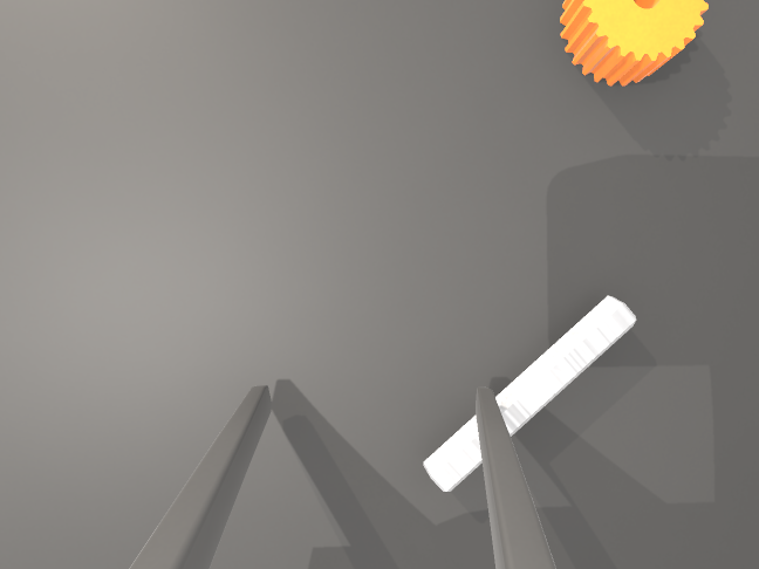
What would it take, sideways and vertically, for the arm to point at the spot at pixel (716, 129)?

0.08m right, 0.05m up

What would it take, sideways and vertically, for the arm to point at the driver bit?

0.03m right, 0.00m up

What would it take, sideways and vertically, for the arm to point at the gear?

0.05m right, 0.06m up

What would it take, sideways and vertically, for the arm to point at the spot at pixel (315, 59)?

0.01m left, 0.06m up

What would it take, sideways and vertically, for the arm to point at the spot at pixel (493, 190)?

0.03m right, 0.03m up

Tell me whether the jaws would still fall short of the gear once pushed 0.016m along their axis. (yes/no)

Yes

